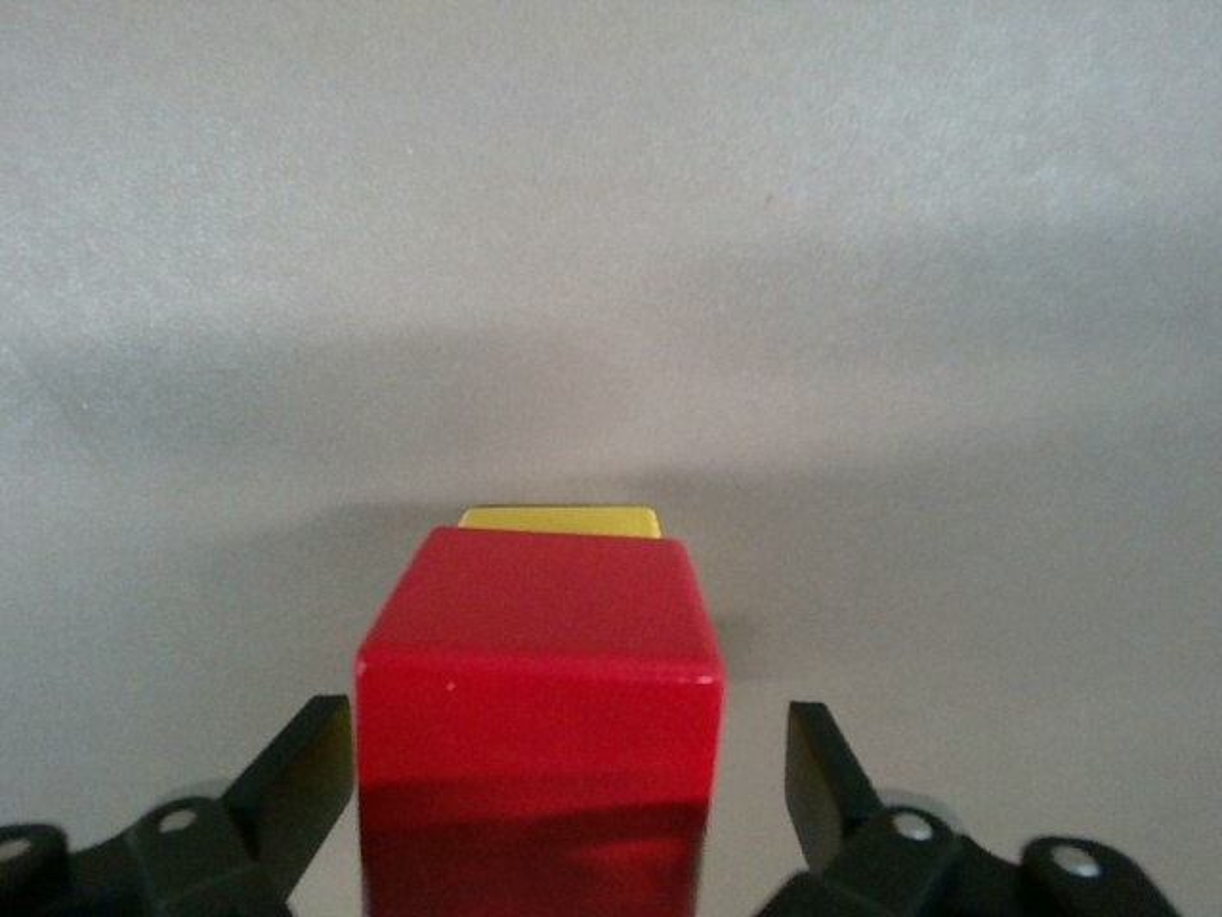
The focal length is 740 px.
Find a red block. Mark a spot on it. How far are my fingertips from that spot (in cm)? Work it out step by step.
Where the fingertips would meet: at (570, 746), depth ≈ 16.4 cm
Red block: at (541, 669), depth ≈ 11.0 cm
Ahead = object depth − fingertip depth = 11.0 − 16.4 = -5.4 cm
Right of the fingertips ≈ -0.1 cm
Down from the fingertips ≈ -3.2 cm
Total distance = √(ahead² + right² + down²) = √((-5.4)² + (-0.1)² + (-3.2)²) = 6.3 cm
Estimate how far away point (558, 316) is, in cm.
18.9
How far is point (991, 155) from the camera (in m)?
0.182
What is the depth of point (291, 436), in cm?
19.6
